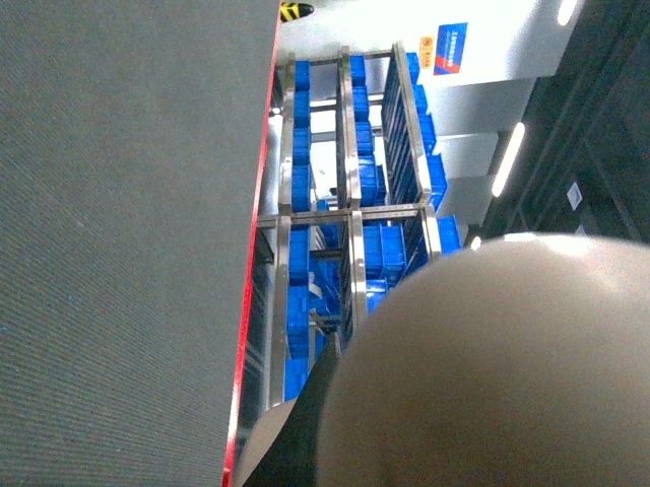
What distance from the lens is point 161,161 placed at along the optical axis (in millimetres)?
328

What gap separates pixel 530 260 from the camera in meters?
0.073

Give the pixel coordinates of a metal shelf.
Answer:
(350, 203)

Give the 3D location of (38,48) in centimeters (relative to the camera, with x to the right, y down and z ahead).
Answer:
(-15.6, -10.8, 21.3)

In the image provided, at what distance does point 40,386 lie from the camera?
195 mm

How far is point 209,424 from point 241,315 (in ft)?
0.456

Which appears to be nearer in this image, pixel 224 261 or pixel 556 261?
pixel 556 261

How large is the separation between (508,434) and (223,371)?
1.289 ft

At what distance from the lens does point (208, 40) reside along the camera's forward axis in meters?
0.465

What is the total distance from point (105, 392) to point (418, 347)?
0.234 m

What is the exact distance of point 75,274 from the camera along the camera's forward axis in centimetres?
22.3

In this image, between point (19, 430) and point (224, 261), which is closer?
point (19, 430)

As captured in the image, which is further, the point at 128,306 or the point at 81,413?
the point at 128,306

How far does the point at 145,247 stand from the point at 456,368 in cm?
27.7

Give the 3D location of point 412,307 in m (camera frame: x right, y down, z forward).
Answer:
(0.014, 0.010, 0.076)

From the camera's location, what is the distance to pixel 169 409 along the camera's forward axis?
30.4 cm

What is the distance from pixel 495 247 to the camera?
3.16 inches

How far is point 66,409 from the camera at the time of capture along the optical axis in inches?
8.22
